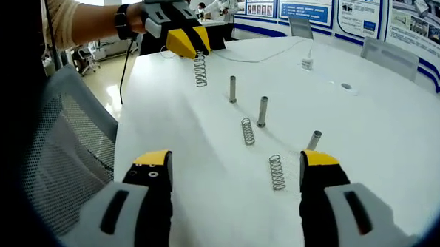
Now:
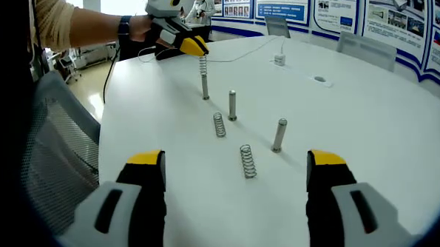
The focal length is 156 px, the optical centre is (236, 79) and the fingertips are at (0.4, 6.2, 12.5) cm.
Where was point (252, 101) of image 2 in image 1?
[281, 107]
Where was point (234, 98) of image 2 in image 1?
[265, 104]
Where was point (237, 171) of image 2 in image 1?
[264, 182]
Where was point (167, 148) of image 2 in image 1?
[183, 151]
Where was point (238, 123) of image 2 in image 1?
[266, 131]
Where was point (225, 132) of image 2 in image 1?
[253, 140]
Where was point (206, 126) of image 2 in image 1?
[233, 131]
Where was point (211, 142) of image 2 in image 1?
[237, 149]
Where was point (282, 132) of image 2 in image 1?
[315, 143]
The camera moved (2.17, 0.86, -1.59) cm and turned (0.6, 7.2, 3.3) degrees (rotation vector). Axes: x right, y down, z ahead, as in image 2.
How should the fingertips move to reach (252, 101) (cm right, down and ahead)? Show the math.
Match in image 1: (281, 107)
Lens distortion: too large to triangulate
Estimated depth ~ 34.3 cm
Right of the camera = (x - centre x) * depth / focal length = (252 - 236) * 34.3 / 156 = 3.5 cm
Down from the camera = (y - centre y) * depth / focal length = (101 - 79) * 34.3 / 156 = 4.8 cm
Offset = (right, down, depth) - fingertips = (3.5, 4.8, 34.3) - (0.4, 6.2, 12.5) = (3.1, -1.4, 21.8) cm
Between the fingers? no
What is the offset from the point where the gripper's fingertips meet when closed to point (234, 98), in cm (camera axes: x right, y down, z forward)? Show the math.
Match in image 1: (265, 104)
Lens distortion: small
With the camera's turn undone = (265, 104) rotated by (-0.6, -7.2, -3.3) degrees = (247, 104)
Parallax in x = 247 - 234 = 13 px
Pixels from centre = 247 - 236 = 11 px
Depth = (focal length * move right - pixels from centre * move ahead) / parallax = (156 * 2.17 - 11 * (-1.59)) / 13 = (338.52 - (-17.49)) / 13 = 356.01 / 13 = 27.4 cm
Right of the camera ~ -0.5 cm
Down from the camera ~ 3.4 cm
Offset = (right, down, depth) - fingertips = (-0.5, 3.4, 27.4) - (0.4, 6.2, 12.5) = (-0.9, -2.8, 14.9) cm
Between the fingers? no
